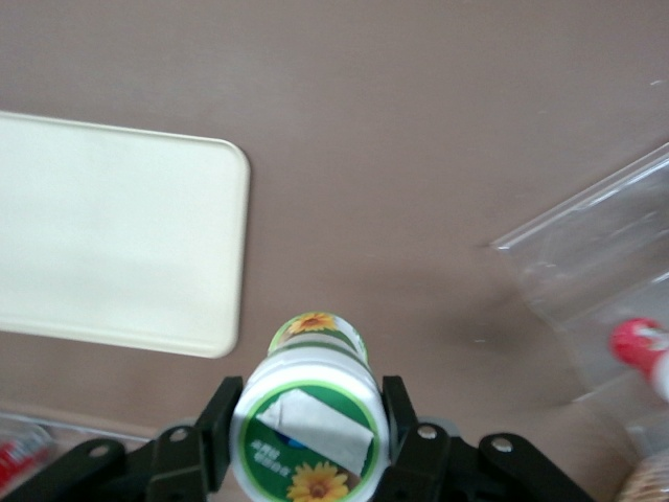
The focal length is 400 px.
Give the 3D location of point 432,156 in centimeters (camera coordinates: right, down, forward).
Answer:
(10.7, -11.0, 46.3)

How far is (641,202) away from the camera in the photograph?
1.524 ft

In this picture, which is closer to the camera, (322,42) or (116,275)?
(322,42)

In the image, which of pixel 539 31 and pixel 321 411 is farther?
pixel 539 31

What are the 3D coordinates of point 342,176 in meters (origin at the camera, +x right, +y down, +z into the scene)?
(0.003, -0.088, 0.470)

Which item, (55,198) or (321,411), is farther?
(55,198)

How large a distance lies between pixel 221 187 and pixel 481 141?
1.003ft

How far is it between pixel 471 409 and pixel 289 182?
1.219ft

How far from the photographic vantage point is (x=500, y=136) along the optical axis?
0.456m

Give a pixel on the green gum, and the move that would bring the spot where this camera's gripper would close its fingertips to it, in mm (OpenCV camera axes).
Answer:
[308,421], offset (0, 2, -25)

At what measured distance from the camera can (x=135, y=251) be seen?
0.492m

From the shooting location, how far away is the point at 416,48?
17.39 inches

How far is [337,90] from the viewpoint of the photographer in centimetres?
45.2

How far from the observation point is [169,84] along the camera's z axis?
0.456 m

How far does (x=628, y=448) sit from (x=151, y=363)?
63.5cm

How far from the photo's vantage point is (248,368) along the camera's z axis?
52.0 centimetres

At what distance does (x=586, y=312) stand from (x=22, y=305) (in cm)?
70.9

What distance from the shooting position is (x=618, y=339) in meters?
0.400
